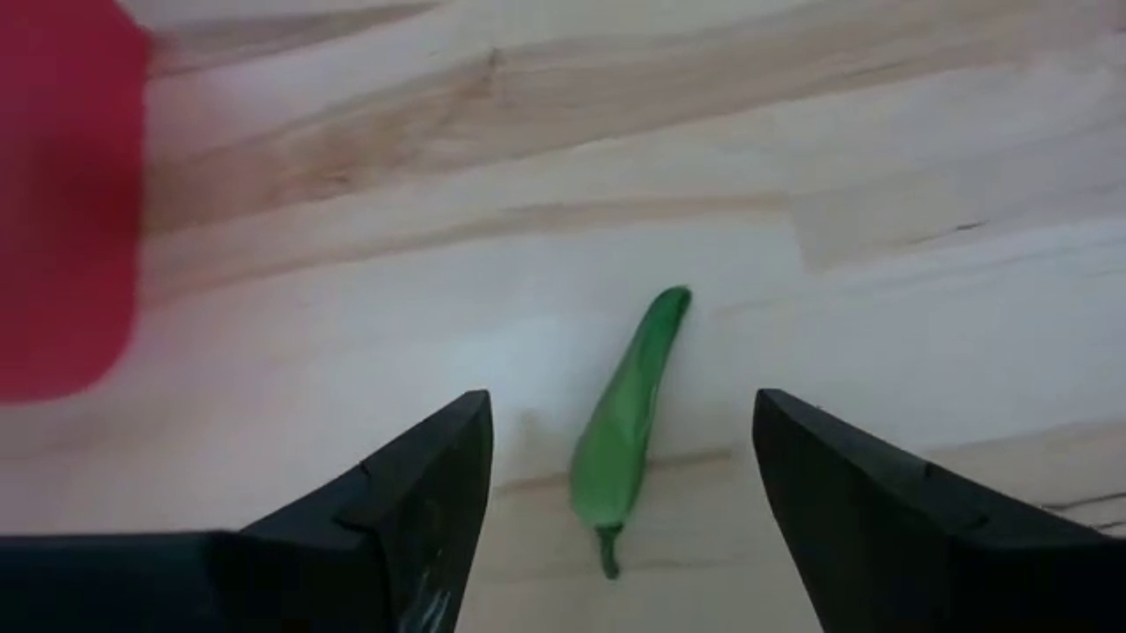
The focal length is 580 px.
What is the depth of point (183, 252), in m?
0.153
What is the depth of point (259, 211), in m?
0.153
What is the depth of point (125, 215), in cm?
14.9
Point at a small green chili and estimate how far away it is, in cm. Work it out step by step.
Position in the image: (643, 359)
Edges: (590, 417), (649, 432)
Span in the image = √((649 - 590)² + (432 - 417)²) = 61 px
Physical span ≈ 1.3 cm
Depth = focal length × physical span / span in the image = 580 × 1.3 / 61 = 12.4 cm
